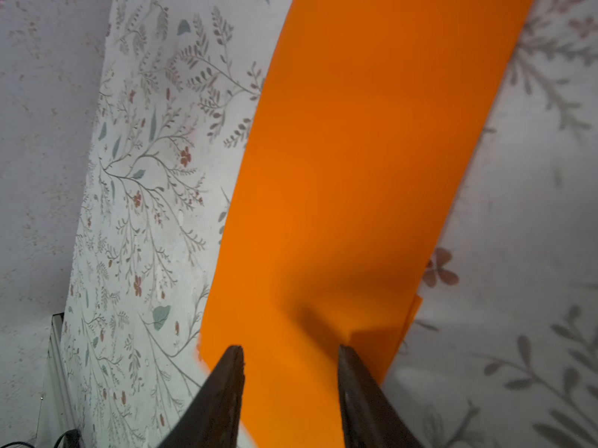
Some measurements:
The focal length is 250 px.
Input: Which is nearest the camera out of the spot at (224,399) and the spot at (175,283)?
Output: spot at (224,399)
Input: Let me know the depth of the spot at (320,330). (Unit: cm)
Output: 10.5
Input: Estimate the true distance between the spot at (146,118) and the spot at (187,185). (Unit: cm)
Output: 10.1
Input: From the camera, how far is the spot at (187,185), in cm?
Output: 17.9
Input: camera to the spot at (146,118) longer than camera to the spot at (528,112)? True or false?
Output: True
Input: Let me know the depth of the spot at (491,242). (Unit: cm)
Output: 7.5
